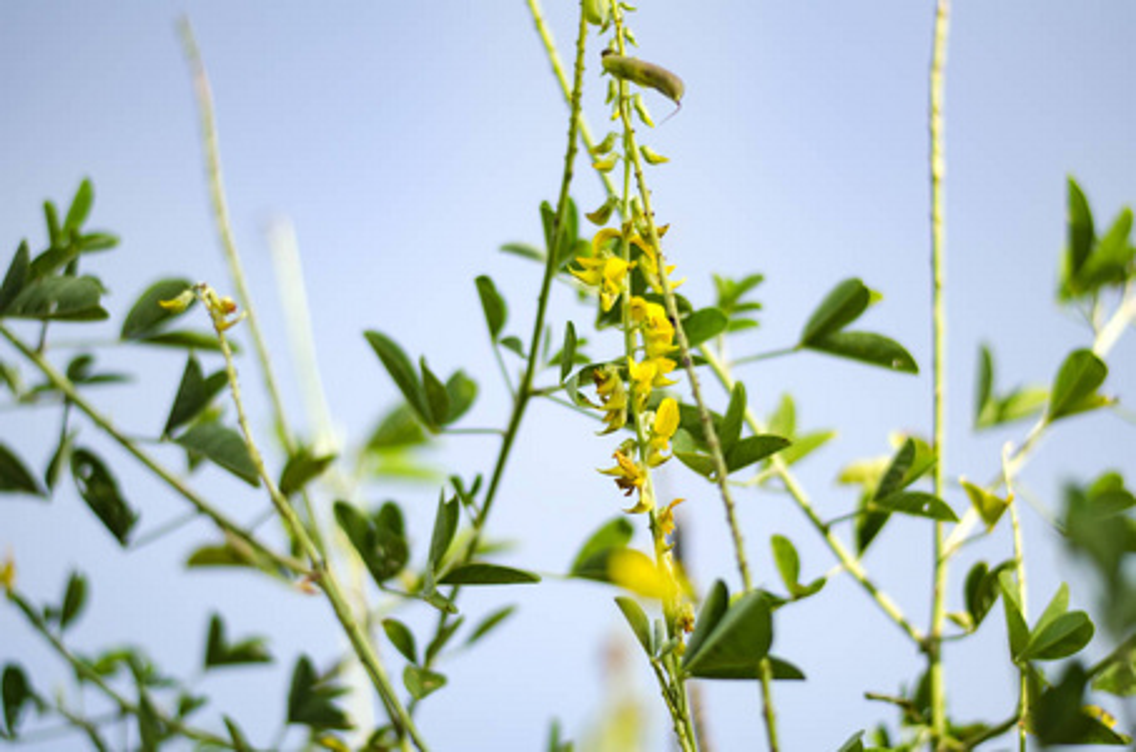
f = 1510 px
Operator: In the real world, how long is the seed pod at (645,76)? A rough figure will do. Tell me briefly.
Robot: Roughly 30 millimeters.
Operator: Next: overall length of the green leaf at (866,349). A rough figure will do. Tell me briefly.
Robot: Around 50 millimeters, longest side.
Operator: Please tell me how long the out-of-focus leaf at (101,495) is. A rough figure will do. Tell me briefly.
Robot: Somewhere around 48 millimeters.
